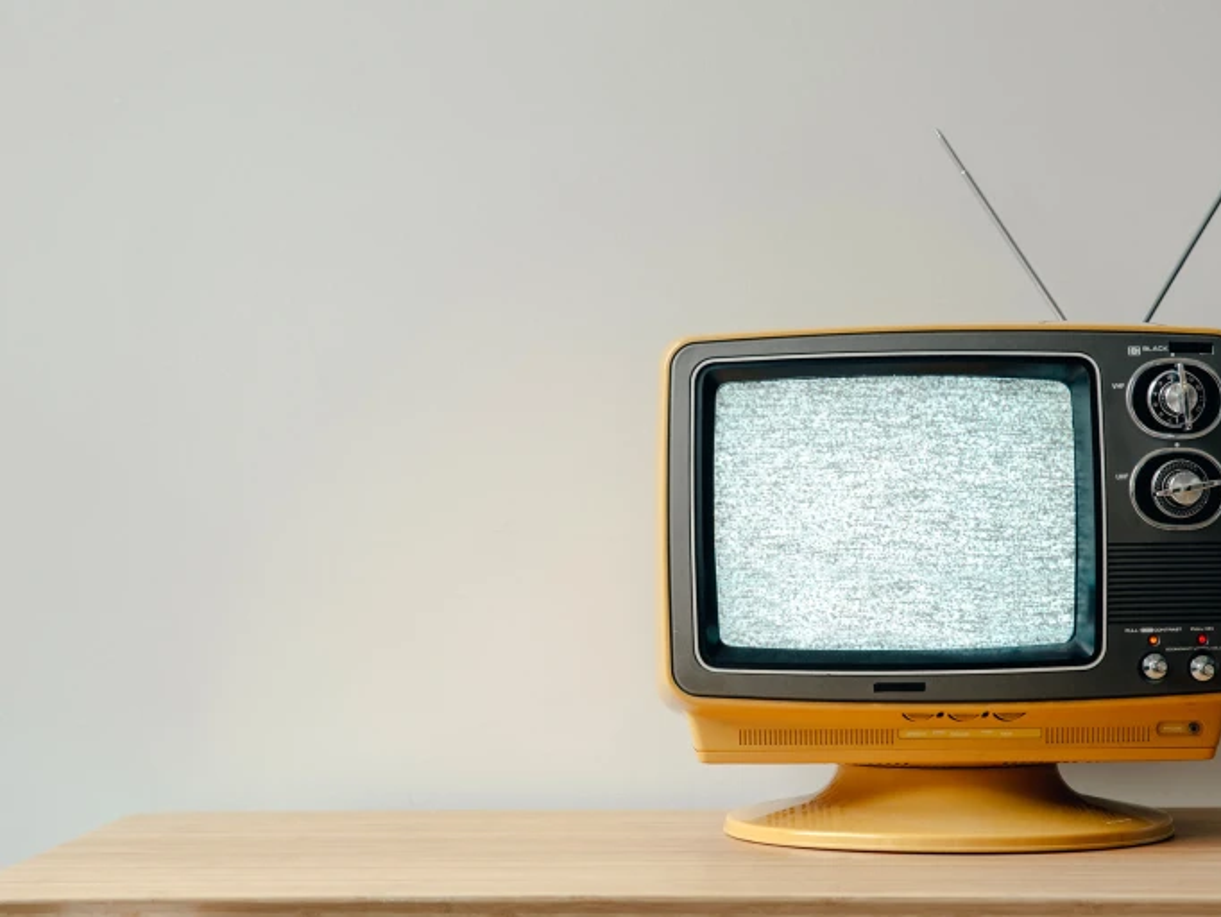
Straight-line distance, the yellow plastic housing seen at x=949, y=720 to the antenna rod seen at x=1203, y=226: 0.5 m.
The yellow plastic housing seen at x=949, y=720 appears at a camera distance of 1.5 m.
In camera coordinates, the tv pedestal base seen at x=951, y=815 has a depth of 1.5 m.
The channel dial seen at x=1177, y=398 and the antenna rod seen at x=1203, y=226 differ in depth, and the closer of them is the channel dial.
